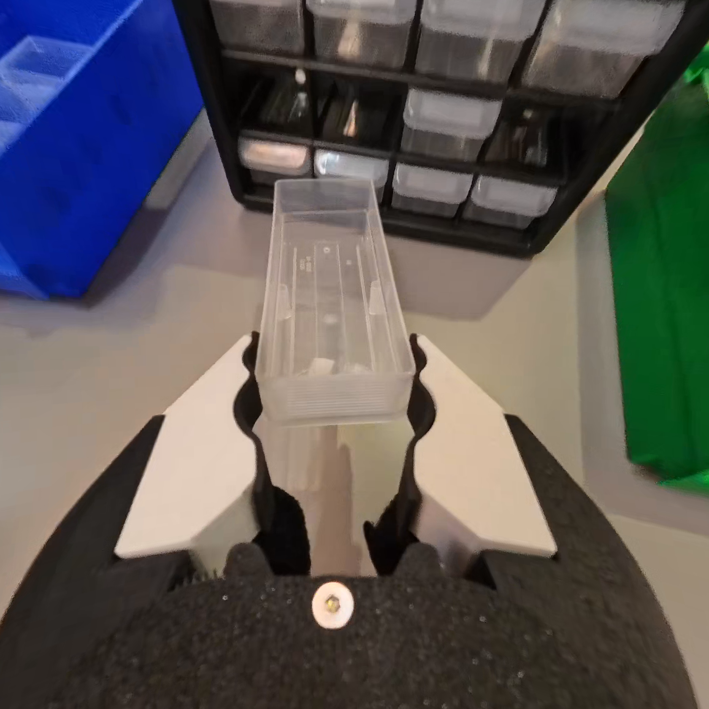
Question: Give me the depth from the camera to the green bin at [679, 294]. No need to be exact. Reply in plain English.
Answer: 220mm, roughly.

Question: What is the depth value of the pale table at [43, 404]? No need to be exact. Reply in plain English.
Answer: I'd estimate 223mm.

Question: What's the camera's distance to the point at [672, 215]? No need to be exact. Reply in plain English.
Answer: It's about 243mm away.

